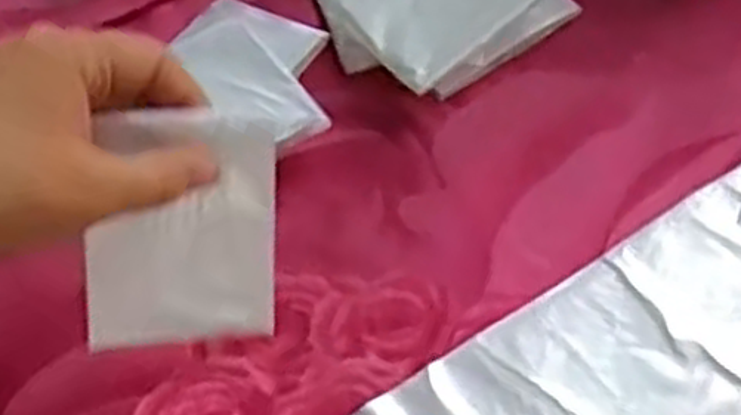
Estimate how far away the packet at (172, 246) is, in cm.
36.5
